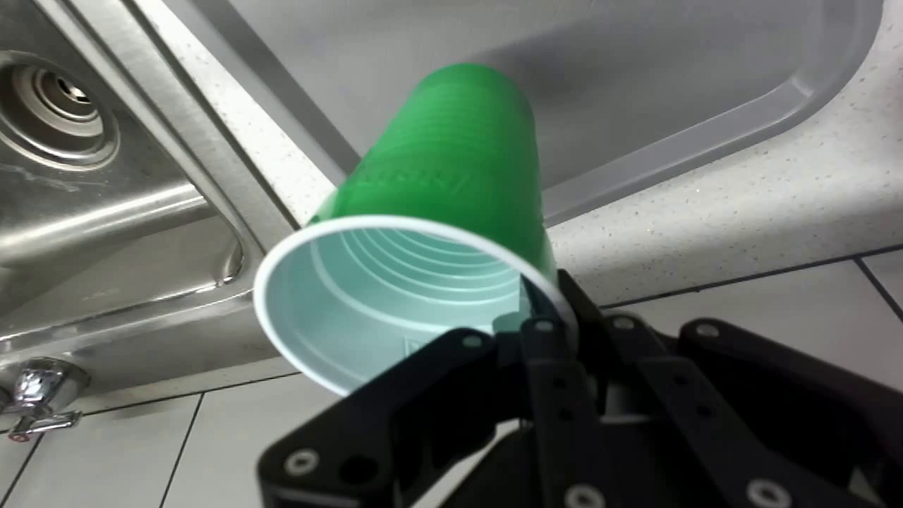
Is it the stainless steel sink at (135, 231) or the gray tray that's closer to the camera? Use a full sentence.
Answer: Depth-wise, of the stainless steel sink at (135, 231) and the gray tray, the nearer is the gray tray.
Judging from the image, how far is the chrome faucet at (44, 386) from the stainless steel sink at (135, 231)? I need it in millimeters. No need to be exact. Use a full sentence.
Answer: The distance of the chrome faucet at (44, 386) from the stainless steel sink at (135, 231) is about 162 mm.
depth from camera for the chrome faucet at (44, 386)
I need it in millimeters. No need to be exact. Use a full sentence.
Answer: Looking through the camera, the chrome faucet at (44, 386) is about 476 mm away.
